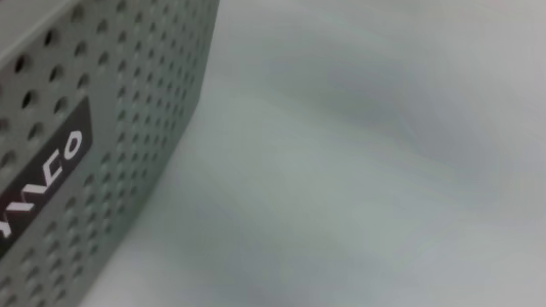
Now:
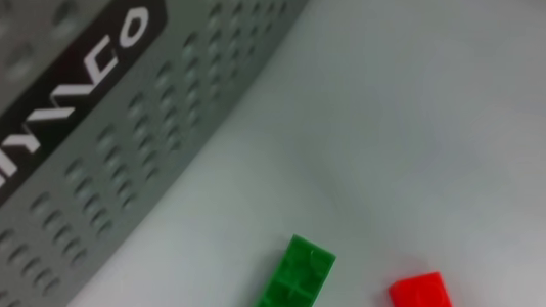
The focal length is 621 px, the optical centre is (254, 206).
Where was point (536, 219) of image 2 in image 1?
[382, 278]
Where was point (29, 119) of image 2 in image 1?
[7, 209]
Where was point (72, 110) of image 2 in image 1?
[32, 205]
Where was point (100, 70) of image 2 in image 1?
[51, 175]
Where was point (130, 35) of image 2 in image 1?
[70, 150]
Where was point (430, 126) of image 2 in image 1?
[291, 219]
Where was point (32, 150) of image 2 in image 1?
[6, 236]
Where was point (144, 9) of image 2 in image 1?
[79, 132]
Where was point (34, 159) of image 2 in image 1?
[6, 243]
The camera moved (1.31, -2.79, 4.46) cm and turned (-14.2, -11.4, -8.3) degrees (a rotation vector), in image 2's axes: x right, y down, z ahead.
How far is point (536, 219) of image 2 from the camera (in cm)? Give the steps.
In image 1: (382, 278)
Lens distortion: small
Without the rotation = (382, 278) rotated by (14.2, 11.4, 8.3) degrees = (517, 151)
Parallax in y = 151 - 219 = -68 px
Pixels from centre = 151 - 206 = -55 px
Depth = (focal length * move down - pixels from centre * move ahead) / parallax = (621 * (-2.79) - (-55) * 4.46) / (-68) = (-1732.59 - (-245.3)) / (-68) = -1487.29 / (-68) = 21.9 cm
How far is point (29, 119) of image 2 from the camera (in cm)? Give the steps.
In image 1: (7, 209)
Lens distortion: small
Without the rotation = (7, 209) rotated by (14.2, 11.4, 8.3) degrees = (148, 30)
Parallax in x = 148 - 29 = 119 px
Pixels from centre = 148 - 254 = -106 px
Depth = (focal length * move right - pixels from centre * move ahead) / parallax = (621 * 1.31 - (-106) * 4.46) / 119 = (813.51 - (-472.76)) / 119 = 1286.27 / 119 = 10.8 cm
